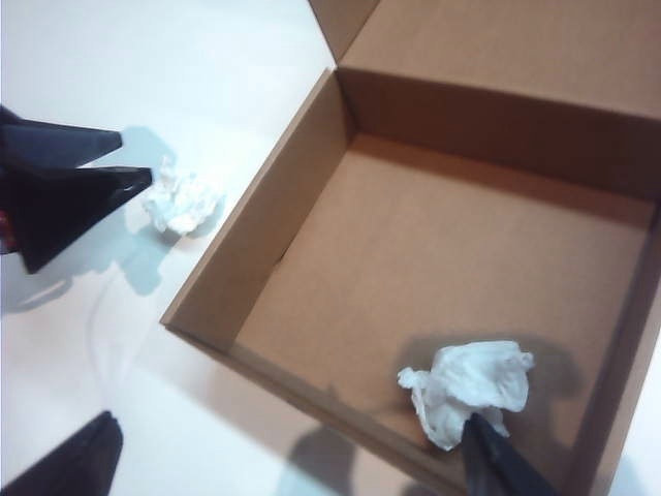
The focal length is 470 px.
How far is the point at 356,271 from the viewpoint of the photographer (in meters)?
0.29

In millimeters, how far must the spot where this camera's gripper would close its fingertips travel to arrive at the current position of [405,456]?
154

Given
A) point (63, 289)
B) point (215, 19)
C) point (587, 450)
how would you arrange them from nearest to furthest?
point (587, 450)
point (63, 289)
point (215, 19)

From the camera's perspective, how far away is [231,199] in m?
0.35

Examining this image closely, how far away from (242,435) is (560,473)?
16.4 cm

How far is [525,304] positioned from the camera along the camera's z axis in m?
0.25

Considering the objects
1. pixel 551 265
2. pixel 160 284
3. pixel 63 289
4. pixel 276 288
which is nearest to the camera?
pixel 551 265

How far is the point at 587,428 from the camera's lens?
21.2 centimetres

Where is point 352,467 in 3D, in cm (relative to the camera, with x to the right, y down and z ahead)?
(0.8, 11.3, 24.1)

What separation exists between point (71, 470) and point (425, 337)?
201mm

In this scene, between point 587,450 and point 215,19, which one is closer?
point 587,450

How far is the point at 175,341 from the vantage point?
31.0 centimetres

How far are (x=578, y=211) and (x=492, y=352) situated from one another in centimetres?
10.0

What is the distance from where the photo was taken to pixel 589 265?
0.807 feet

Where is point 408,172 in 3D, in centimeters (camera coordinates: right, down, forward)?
(4.7, -4.9, 30.9)

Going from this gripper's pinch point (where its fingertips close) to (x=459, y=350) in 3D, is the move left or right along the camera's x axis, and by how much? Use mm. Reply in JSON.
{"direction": "right", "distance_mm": 68}

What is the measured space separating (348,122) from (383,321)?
14.1cm

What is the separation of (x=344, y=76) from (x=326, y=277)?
12.5 centimetres

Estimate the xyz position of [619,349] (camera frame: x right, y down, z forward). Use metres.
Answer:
(0.128, 0.047, 0.213)

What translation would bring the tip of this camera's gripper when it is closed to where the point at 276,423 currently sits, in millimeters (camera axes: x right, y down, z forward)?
(-25, 62, 169)

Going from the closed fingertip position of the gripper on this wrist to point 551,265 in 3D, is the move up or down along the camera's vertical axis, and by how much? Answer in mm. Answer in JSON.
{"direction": "up", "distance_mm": 27}

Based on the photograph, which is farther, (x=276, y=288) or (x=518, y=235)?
(x=276, y=288)

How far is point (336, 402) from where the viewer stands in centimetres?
25.5

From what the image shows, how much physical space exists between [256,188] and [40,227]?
0.378ft

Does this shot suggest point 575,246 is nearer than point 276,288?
Yes

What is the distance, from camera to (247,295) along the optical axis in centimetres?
28.9

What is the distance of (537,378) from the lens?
0.23m
